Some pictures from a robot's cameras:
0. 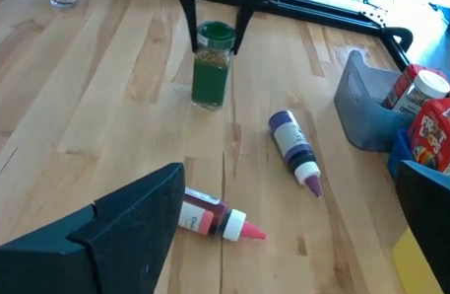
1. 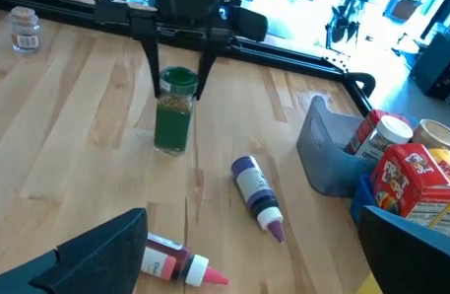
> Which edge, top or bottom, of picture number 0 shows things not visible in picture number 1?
bottom
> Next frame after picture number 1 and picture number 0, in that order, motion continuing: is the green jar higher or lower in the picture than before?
higher
